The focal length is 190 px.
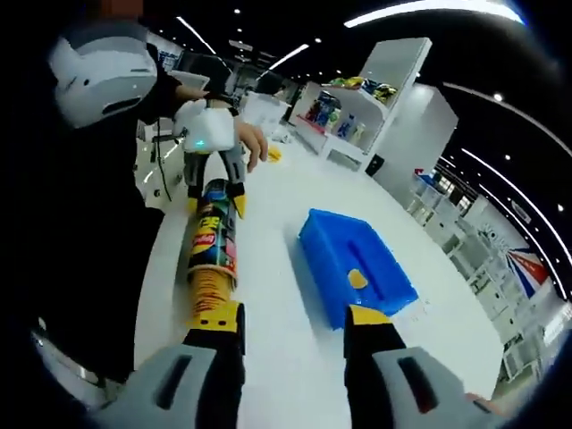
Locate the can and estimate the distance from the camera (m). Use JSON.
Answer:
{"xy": [212, 234], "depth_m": 0.226}

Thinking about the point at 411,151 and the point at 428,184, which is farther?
the point at 411,151

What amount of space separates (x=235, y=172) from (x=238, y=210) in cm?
6.9

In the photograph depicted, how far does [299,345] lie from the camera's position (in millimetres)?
213

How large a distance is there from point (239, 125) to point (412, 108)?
3298 mm

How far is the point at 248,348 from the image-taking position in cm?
18.5

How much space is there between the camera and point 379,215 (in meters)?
0.759

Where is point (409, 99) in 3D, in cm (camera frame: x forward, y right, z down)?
(235.5, 196.5, -199.4)

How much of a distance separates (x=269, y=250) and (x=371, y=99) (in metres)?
1.169

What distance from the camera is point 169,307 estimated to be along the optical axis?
0.581 ft

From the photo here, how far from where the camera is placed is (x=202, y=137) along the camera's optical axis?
0.202 meters

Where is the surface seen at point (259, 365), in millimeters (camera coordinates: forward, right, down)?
(170, -43, 180)

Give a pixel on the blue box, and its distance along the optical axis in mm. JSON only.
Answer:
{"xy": [357, 264], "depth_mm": 412}

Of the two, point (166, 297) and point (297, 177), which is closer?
point (166, 297)

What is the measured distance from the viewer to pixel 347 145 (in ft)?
3.847

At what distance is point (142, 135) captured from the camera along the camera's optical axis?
96.7cm

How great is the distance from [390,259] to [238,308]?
1.161 ft

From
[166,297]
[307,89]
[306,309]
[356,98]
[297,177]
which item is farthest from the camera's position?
[307,89]

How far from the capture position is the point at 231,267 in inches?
8.14

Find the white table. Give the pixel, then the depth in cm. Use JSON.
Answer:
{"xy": [277, 357], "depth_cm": 18.7}
